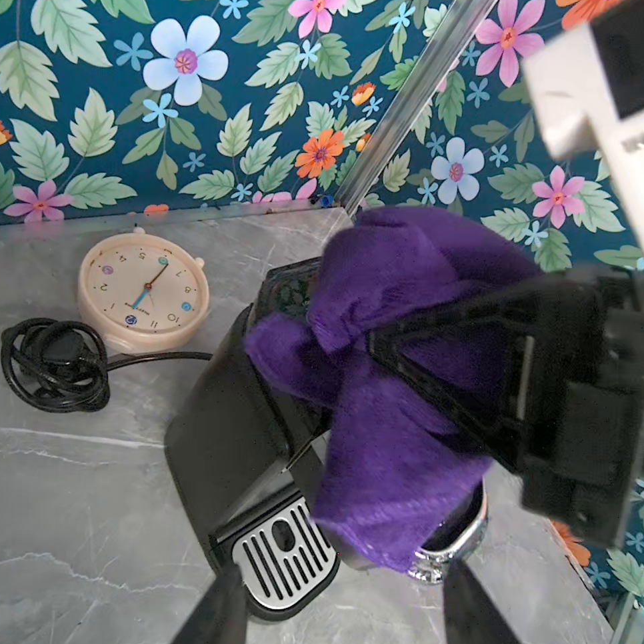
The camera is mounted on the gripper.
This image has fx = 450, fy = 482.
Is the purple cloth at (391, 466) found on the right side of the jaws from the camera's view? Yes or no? yes
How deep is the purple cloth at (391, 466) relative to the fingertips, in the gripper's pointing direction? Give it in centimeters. ~6.2 centimeters
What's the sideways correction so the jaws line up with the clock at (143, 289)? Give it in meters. left: 0.217 meters
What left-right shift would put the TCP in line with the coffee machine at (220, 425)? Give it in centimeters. left: 10.0 centimeters
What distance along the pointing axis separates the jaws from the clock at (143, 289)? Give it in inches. ~14.5 inches
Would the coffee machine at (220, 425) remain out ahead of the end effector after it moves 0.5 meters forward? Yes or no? no
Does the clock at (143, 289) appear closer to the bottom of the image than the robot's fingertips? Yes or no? no
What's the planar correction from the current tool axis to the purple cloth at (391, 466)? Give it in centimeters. right: 1.4 centimeters; down: 2.7 centimeters
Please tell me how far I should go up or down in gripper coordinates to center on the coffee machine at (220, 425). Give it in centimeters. down: 12.4 centimeters
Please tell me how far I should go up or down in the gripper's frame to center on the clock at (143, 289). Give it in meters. down: 0.087 meters
